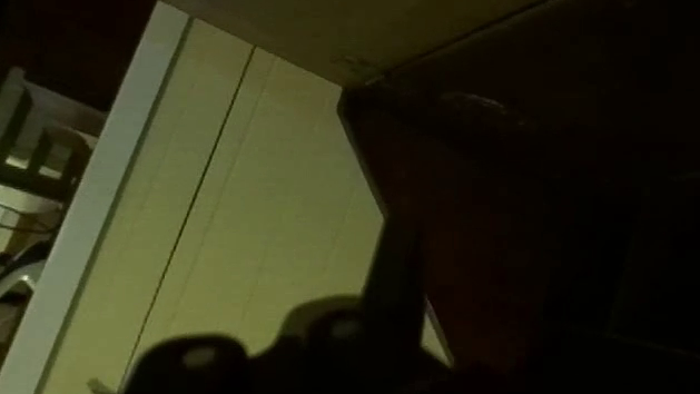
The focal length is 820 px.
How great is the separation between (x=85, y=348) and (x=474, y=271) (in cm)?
53.7

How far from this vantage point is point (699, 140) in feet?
1.66

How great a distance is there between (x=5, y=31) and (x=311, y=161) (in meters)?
1.55

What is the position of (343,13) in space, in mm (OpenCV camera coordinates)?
(-4, -119, 534)

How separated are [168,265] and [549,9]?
77.5 centimetres

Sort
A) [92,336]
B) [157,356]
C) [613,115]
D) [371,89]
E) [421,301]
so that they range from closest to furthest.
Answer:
[157,356] → [421,301] → [613,115] → [371,89] → [92,336]

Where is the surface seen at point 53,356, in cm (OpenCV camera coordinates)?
(-33.5, 18.2, 103.9)

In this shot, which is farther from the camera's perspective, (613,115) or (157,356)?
(613,115)

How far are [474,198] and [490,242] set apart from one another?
4.2 centimetres

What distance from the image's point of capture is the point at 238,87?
110.6 centimetres

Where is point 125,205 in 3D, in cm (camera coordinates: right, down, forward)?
(-26.9, 0.8, 107.1)

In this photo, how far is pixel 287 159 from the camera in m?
1.12

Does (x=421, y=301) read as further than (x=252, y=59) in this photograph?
No

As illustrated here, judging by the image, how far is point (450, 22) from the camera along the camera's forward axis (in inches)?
18.52

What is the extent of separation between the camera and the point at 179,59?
109.0 cm

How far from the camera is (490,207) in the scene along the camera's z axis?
0.74m

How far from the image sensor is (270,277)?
1113 millimetres

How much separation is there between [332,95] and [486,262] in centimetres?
46.8

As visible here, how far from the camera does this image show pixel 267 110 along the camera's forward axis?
111.5 centimetres

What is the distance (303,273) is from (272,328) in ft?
0.26

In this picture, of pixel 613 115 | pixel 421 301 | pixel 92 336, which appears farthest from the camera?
pixel 92 336

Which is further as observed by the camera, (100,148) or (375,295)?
(100,148)

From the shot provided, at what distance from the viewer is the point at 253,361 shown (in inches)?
4.70
